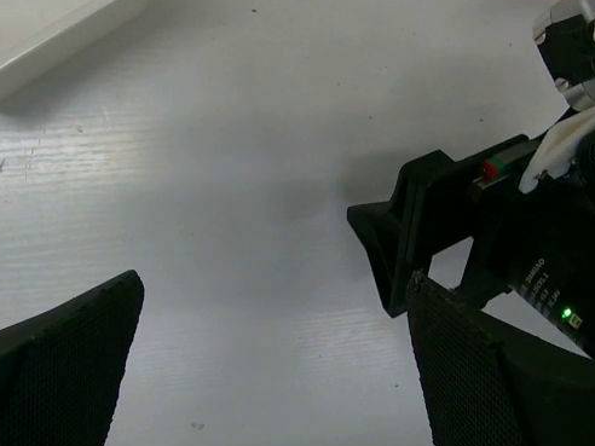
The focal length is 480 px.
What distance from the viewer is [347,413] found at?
0.363 meters

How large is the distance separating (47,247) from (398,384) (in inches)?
10.69

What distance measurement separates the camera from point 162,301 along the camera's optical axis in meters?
0.312

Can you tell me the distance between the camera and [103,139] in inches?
11.38

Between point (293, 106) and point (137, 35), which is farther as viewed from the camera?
point (293, 106)

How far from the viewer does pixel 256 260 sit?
1.071 feet

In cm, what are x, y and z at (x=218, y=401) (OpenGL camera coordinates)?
(-5.6, -12.6, -33.3)

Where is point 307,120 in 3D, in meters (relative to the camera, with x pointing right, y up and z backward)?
(0.007, 0.070, -0.323)

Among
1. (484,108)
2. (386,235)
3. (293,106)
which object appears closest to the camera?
(386,235)

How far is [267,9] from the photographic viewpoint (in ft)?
1.002

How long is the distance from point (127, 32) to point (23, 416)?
25.7 cm

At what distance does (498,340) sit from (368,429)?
1.026 feet

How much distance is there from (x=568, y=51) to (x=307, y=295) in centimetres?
22.3

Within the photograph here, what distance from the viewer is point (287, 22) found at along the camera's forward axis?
12.19 inches

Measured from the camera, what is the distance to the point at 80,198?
290 millimetres

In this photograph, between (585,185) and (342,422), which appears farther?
(342,422)

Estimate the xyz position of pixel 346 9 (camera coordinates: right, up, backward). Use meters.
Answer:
(0.033, 0.144, -0.319)

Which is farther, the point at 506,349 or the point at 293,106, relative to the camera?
the point at 293,106

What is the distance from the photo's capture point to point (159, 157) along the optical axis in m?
0.299

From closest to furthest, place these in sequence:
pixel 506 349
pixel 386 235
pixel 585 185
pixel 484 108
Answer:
pixel 506 349
pixel 585 185
pixel 386 235
pixel 484 108

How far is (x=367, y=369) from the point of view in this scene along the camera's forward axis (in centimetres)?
36.2

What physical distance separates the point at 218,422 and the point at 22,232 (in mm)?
183

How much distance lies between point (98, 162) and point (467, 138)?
261mm
